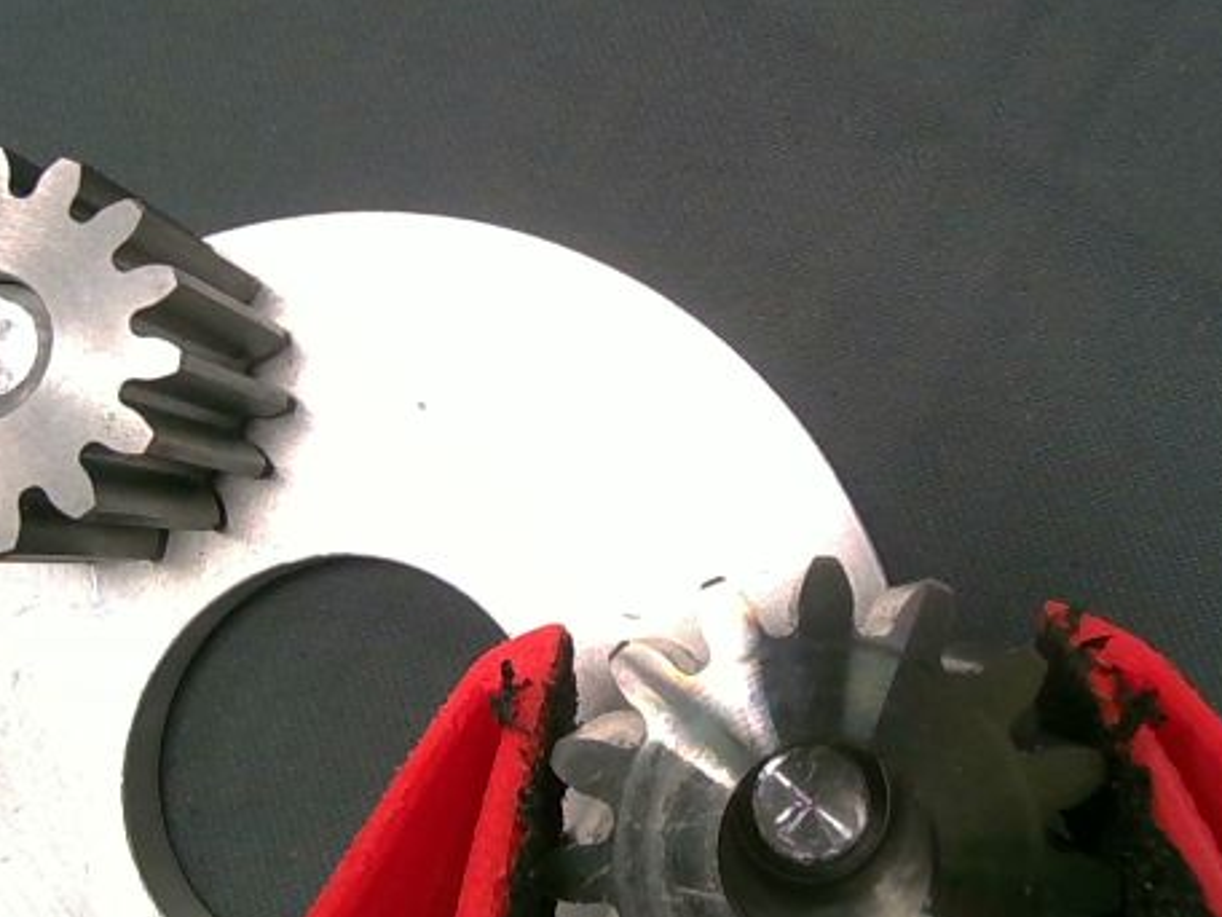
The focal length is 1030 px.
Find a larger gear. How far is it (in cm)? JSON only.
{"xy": [832, 864], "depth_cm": 7.4}
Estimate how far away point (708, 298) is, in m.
0.14
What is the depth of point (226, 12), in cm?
14.9
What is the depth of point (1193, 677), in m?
0.13
